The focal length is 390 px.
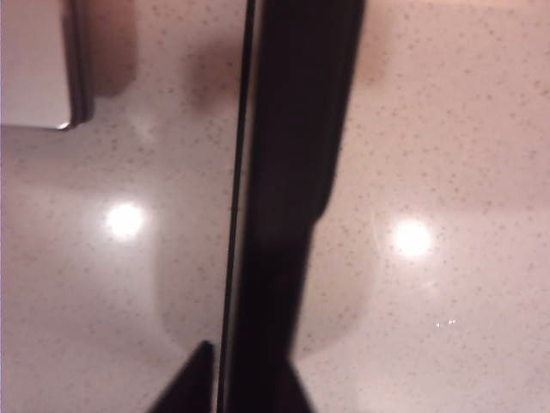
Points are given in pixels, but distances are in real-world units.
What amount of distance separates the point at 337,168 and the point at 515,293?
0.09 meters

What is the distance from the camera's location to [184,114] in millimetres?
127

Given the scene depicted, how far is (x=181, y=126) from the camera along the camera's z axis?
5.06 inches

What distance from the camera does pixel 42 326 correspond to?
0.16 m

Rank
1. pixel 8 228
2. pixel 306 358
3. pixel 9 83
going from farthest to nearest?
pixel 306 358
pixel 8 228
pixel 9 83

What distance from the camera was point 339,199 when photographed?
0.449ft

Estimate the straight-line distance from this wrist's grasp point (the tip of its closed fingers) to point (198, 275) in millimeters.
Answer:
60

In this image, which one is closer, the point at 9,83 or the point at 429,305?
the point at 9,83

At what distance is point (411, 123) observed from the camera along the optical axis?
5.00 inches

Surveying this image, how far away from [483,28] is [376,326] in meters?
0.11

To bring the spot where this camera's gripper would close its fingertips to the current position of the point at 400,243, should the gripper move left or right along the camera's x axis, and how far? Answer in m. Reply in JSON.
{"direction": "right", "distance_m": 0.053}

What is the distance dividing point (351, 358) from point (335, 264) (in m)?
0.05

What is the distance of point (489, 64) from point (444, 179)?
0.04 meters

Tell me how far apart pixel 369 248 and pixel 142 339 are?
0.10 meters

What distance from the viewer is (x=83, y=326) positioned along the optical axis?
161 mm

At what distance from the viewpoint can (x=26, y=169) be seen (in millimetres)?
135

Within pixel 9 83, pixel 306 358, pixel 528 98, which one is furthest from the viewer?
pixel 306 358

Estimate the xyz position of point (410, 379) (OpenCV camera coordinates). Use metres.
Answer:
(0.056, 0.075, 0.169)

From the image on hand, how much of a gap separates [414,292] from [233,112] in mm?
96

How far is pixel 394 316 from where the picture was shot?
156 mm

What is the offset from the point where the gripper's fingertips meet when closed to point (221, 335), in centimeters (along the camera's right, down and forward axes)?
(-1.5, 1.6, 6.5)

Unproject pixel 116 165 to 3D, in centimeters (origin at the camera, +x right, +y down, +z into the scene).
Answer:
(-5.6, -1.4, 13.4)

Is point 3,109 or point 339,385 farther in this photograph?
point 339,385

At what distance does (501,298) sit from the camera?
0.15 m

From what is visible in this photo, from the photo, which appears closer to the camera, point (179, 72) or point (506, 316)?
point (179, 72)

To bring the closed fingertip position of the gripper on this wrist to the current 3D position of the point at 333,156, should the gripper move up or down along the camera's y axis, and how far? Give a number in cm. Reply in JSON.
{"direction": "up", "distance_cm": 5.3}

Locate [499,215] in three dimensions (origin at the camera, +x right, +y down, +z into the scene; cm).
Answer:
(7.7, 0.4, 13.9)
